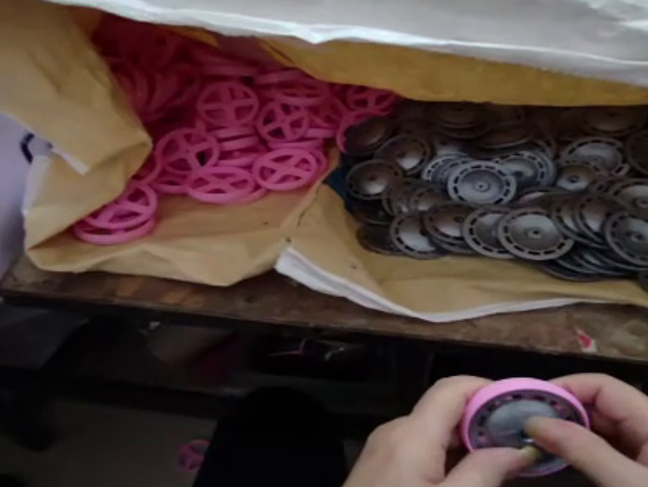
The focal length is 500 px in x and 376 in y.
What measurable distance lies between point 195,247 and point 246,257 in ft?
0.149

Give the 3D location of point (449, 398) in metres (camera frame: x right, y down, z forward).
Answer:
(0.065, 0.104, 0.263)

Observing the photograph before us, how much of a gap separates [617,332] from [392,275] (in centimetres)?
16.8

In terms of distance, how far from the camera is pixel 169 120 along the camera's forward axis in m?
0.559

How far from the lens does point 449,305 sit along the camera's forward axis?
14.22 inches

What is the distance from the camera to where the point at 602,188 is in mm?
411

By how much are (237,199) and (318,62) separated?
18.5cm

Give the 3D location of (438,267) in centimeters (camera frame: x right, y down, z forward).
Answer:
(9.3, 2.5, 40.4)

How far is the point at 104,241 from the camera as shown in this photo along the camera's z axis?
454 mm

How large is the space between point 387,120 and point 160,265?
29.9cm

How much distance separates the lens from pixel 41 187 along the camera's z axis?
1.383 ft

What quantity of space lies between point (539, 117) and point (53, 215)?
0.448 metres

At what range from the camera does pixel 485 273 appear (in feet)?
1.281

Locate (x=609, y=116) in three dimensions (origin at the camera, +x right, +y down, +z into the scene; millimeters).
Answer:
(262, -154, 431)

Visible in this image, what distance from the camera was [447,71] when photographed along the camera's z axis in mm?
353

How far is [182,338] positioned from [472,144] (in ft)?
2.842

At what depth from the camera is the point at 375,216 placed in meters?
0.460

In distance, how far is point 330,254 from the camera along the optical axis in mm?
367
